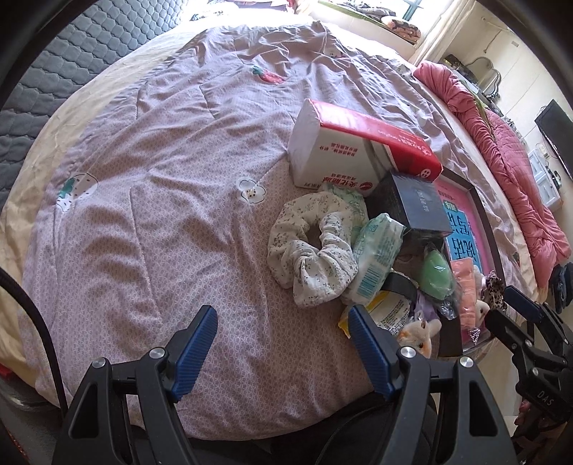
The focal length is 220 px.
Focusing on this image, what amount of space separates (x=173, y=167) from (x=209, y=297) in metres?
0.139

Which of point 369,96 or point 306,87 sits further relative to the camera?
point 369,96

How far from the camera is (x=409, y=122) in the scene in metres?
0.388

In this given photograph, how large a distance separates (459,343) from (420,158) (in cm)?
21.9

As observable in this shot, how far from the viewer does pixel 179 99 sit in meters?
0.239

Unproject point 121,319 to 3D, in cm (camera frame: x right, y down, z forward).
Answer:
(-13.4, 5.7, 13.8)

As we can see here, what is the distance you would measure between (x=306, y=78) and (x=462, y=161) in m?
0.465

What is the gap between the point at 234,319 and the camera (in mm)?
167

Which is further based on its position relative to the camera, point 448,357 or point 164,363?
point 448,357

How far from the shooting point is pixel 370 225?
0.176 meters

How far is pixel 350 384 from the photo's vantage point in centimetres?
17.6

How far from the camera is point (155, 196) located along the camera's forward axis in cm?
17.7

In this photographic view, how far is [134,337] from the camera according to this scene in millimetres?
137

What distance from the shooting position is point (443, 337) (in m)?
0.203

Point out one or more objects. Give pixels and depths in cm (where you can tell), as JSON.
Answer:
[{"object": "small plush toy", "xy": [419, 333], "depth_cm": 16.1}, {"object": "white floral scrunchie", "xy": [312, 247]}]

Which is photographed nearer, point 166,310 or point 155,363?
point 155,363

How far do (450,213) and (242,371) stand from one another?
386 millimetres

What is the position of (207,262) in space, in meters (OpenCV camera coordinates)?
(-0.065, 0.010, 0.178)
